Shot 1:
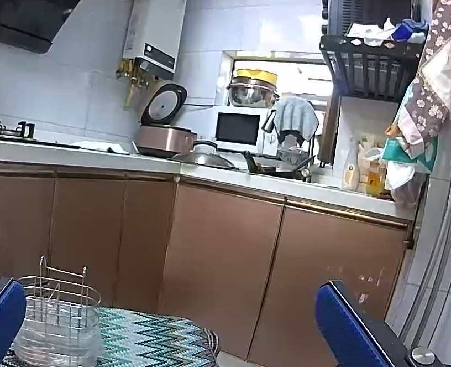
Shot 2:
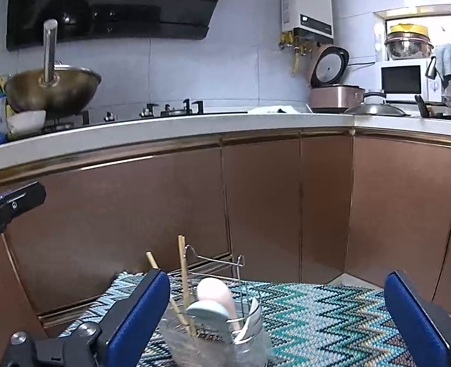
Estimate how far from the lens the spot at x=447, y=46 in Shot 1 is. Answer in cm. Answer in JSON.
{"value_cm": 69.3}
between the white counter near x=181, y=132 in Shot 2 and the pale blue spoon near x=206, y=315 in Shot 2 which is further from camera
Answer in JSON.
{"value": "white counter"}
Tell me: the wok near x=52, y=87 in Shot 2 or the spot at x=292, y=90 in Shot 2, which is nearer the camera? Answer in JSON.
{"value": "wok near x=52, y=87 in Shot 2"}
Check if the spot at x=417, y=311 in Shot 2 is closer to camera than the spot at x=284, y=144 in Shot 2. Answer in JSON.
{"value": true}
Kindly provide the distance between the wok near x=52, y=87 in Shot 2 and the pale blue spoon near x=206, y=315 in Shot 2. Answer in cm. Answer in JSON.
{"value_cm": 65.9}
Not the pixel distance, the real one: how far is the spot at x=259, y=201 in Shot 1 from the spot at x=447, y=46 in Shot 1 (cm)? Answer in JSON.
{"value_cm": 81.8}
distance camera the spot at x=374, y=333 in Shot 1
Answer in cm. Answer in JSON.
{"value_cm": 8.9}
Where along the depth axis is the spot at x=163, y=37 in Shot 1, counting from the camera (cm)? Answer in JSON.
{"value_cm": 176.8}
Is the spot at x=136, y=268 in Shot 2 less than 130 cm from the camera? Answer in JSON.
{"value": true}
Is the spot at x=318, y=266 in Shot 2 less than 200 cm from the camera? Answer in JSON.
{"value": true}
